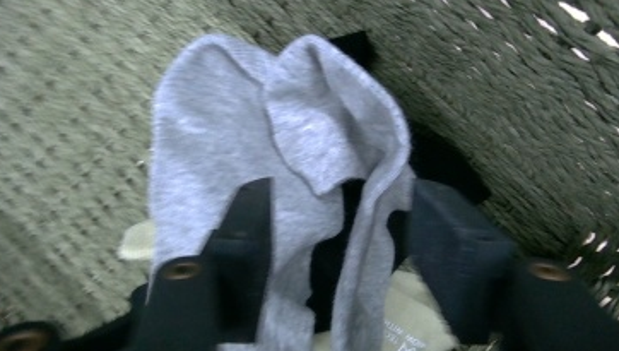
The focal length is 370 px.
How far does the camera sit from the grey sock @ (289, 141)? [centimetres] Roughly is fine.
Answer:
14 cm.
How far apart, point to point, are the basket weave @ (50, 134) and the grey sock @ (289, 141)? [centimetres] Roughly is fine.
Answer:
15 cm.
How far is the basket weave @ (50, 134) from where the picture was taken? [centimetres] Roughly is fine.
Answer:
21 cm.
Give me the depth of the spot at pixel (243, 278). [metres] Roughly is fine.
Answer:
0.07 m.
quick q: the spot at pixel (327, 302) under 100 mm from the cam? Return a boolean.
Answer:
False
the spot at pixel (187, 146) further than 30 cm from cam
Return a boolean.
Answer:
False
